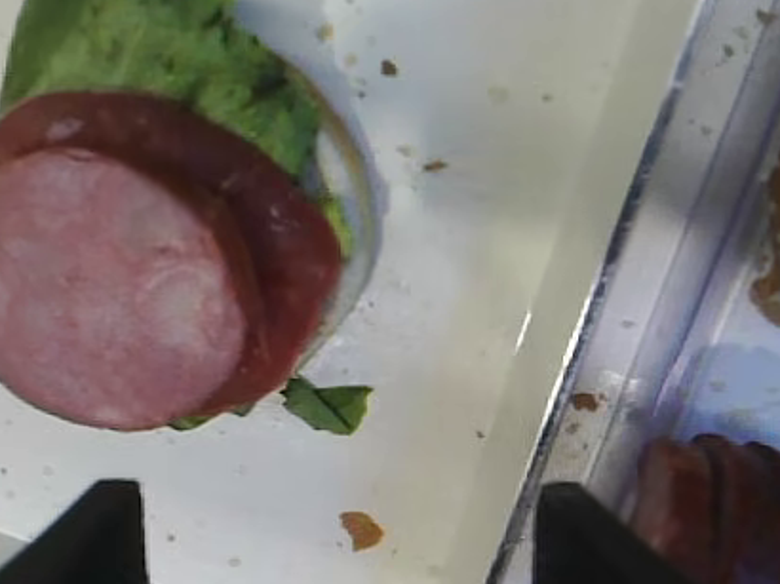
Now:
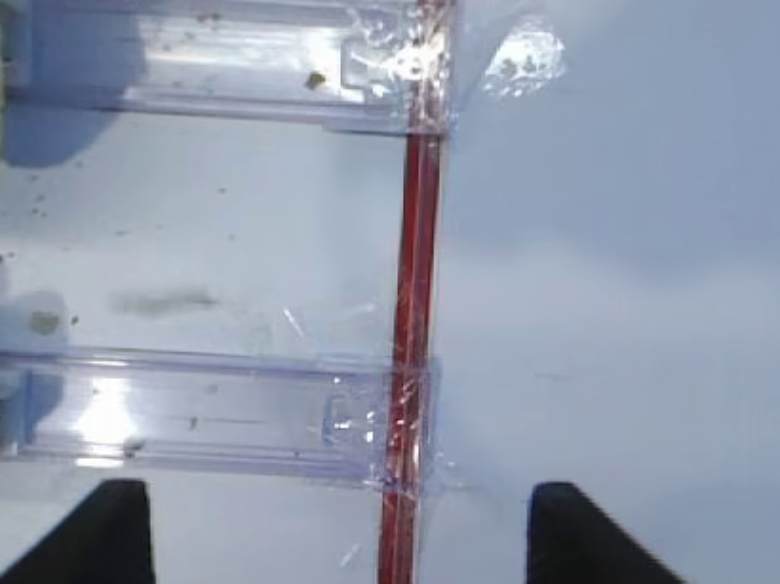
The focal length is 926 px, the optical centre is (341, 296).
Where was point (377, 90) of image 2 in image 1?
out of view
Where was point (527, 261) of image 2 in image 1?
out of view
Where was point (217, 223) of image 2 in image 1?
out of view
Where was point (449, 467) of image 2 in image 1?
out of view
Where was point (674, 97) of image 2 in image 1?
out of view
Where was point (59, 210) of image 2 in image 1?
out of view
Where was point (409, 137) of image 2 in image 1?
out of view
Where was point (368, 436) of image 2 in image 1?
out of view
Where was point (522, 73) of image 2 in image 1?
out of view
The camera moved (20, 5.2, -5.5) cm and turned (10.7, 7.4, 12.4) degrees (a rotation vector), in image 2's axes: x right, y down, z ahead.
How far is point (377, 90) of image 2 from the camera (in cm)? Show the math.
Same point in image 1: out of view, so can't triangulate
Depth: about 27.2 cm
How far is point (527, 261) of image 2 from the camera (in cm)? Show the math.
Same point in image 1: out of view, so can't triangulate
Depth: about 27.8 cm
